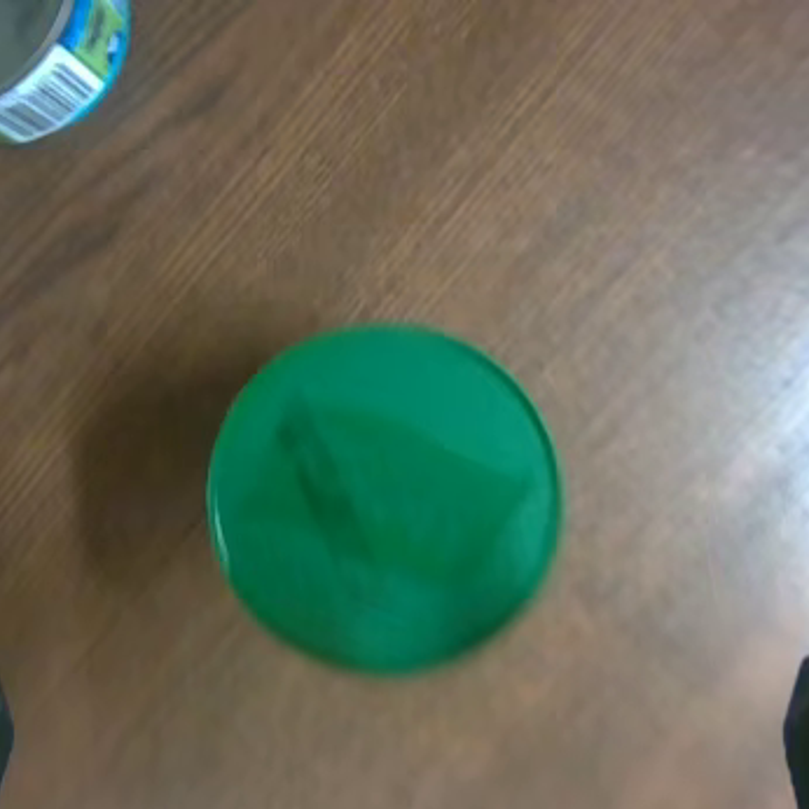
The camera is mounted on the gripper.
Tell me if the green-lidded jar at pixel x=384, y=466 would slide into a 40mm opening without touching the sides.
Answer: No
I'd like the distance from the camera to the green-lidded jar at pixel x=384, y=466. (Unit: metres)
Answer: 0.137
